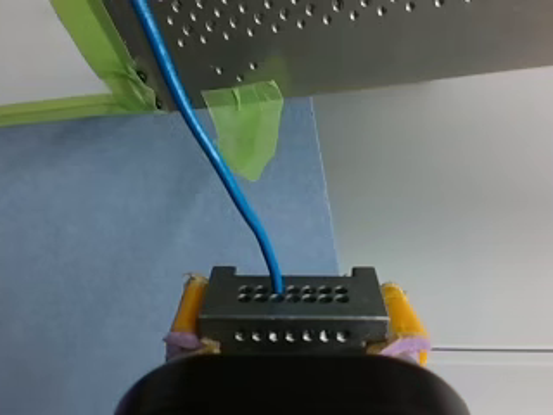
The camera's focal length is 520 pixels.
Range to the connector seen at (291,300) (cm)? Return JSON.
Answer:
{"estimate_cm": 11.6}
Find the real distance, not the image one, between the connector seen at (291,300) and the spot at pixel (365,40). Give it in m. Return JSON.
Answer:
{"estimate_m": 0.328}
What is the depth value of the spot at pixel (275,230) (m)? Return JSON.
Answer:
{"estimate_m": 0.677}
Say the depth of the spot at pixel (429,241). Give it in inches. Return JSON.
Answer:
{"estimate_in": 26.8}
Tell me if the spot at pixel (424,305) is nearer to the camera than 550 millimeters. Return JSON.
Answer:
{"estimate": false}
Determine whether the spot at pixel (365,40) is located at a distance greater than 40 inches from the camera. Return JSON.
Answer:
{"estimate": false}
